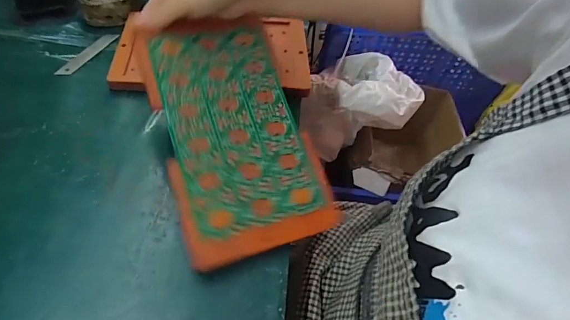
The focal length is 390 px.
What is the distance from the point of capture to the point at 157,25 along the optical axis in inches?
13.79

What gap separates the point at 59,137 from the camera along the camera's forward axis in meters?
0.38

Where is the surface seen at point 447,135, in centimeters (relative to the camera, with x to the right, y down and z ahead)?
(49.3, -8.0, 128.2)

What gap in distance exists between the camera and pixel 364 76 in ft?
3.47

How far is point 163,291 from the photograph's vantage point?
31.2cm

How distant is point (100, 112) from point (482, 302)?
1.271 ft

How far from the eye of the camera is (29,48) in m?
0.45

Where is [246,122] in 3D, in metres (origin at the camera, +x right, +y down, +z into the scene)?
(-0.039, -0.036, 0.364)

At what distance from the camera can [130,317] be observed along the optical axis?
29.8cm

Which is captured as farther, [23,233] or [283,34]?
[283,34]

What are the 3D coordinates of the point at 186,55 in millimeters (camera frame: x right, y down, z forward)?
(-97, -102, 360)

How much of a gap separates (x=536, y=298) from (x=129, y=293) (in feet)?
0.88

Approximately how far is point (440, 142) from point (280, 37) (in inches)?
35.93

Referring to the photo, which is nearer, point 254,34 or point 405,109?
point 254,34

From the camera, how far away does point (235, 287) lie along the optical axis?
0.32m

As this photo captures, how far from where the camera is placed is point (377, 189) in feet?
3.16

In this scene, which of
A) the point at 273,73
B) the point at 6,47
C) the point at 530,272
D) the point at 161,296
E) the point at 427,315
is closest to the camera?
the point at 530,272

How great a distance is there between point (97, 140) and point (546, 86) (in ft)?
1.25

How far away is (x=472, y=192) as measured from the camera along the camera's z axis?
0.824 ft

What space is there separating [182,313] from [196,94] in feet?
0.62

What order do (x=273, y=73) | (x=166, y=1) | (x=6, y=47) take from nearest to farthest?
(x=166, y=1)
(x=273, y=73)
(x=6, y=47)

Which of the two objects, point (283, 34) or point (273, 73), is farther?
point (283, 34)

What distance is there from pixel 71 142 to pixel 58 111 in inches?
2.17
